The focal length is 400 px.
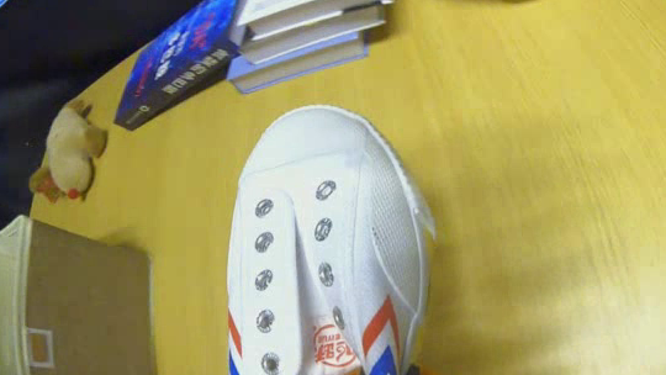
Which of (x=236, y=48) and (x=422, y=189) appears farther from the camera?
(x=236, y=48)

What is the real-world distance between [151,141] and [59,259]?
0.926 ft

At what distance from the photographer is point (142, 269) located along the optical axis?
16.30 inches

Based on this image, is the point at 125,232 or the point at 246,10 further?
the point at 125,232

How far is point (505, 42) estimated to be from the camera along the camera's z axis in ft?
1.10

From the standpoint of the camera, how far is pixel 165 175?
1.629 feet

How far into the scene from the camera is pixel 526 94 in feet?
0.99

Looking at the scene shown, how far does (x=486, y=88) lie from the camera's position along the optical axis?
325mm

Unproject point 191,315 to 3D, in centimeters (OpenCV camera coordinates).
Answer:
(-15.0, 14.6, 38.1)

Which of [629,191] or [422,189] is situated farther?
[422,189]

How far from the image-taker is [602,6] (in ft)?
0.98

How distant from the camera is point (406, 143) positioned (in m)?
0.34

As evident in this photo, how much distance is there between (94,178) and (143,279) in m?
0.31

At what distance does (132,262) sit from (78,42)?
681 mm

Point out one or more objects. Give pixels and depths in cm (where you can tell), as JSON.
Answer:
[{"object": "wooden table", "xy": [618, 185], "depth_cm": 23.6}, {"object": "storage box", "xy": [69, 346], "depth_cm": 28.5}, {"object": "small plush toy", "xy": [69, 151], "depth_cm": 59.7}, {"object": "white shoe", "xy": [322, 247]}]

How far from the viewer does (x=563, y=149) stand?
269mm

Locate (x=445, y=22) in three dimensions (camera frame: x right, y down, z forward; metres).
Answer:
(0.111, -0.201, 0.382)

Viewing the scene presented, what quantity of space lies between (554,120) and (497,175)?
0.07 meters
